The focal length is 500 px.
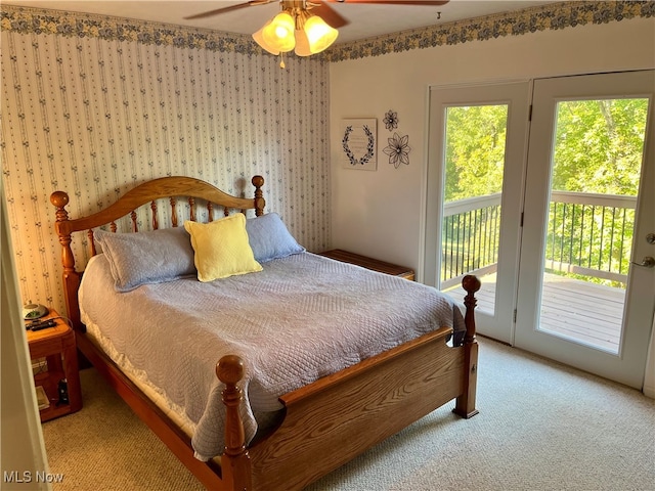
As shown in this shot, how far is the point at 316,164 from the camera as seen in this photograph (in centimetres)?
457

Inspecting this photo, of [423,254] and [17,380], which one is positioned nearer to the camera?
[17,380]

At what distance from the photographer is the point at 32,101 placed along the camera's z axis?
10.1 ft

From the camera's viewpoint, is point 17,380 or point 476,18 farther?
point 476,18

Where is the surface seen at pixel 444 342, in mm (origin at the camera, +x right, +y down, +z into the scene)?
(619, 511, 2652)

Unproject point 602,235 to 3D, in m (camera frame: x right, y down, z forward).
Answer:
(1.71, -0.06, 3.13)

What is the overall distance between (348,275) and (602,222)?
1.61m

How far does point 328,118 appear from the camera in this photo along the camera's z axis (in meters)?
4.58

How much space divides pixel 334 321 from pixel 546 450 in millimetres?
1290

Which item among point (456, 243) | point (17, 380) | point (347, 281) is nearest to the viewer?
point (17, 380)

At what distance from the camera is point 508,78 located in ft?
10.9

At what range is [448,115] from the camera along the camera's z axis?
147 inches

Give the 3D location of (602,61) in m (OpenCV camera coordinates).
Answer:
(1.58, -1.06, 2.89)

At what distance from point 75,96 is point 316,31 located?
2037 mm

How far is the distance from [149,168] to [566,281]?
9.79 feet

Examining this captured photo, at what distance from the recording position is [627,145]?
2.91 m

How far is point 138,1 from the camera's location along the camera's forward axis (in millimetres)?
2846

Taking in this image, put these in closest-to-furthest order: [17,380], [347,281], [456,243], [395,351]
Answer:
[17,380]
[395,351]
[347,281]
[456,243]

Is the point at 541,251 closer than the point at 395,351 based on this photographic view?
No

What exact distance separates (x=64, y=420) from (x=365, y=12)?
120 inches

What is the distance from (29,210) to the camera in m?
3.15

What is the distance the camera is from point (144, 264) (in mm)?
3066

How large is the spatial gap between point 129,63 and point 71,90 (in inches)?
16.9
